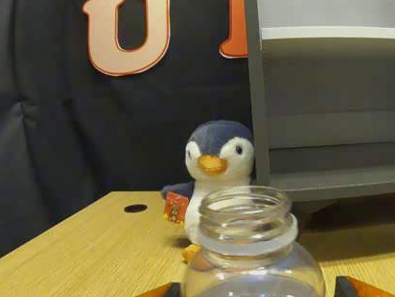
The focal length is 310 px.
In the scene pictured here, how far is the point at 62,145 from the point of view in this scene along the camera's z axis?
95.4cm

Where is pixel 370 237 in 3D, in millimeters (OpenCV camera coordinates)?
(279, 171, 435)

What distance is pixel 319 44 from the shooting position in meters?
0.36

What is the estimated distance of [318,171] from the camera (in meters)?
0.41

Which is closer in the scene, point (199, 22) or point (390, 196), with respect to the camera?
point (390, 196)

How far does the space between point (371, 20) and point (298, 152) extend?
37.3 centimetres

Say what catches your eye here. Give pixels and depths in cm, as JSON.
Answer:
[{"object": "cabinet", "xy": [361, 38], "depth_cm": 30.8}, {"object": "plush penguin", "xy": [218, 168], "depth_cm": 40.7}]

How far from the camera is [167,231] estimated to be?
1.959ft

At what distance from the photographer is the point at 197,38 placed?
81.0cm

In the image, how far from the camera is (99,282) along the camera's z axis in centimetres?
41.0

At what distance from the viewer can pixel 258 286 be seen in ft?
0.36

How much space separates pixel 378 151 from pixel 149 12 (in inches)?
29.22

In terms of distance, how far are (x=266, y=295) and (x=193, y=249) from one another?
0.37m

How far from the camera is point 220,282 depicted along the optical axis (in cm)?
11.5

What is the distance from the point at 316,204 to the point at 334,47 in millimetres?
246

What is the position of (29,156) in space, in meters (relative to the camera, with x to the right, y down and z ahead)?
(-0.554, 0.027, 0.910)

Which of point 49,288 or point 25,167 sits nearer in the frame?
point 49,288

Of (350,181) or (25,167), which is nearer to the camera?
(350,181)
